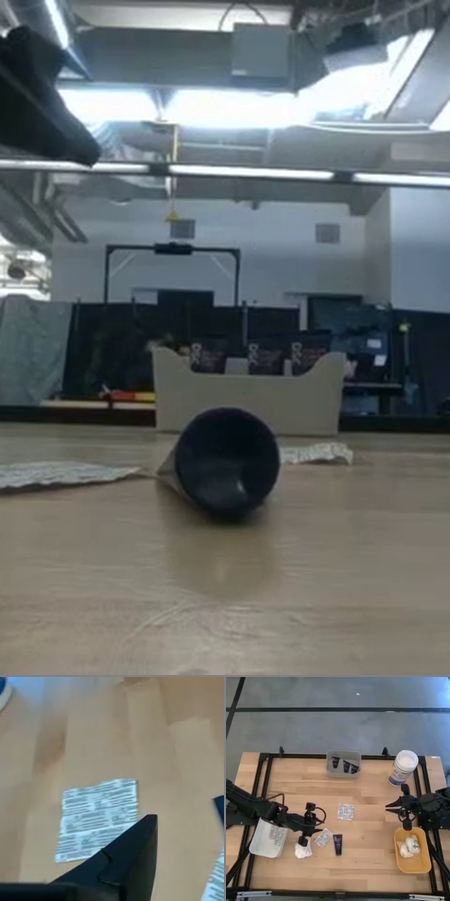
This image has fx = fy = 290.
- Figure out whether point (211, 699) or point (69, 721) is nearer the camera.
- point (211, 699)
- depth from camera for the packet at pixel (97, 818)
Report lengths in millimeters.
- 315 mm
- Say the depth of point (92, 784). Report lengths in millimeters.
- 342 mm
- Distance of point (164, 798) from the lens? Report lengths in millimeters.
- 289 mm
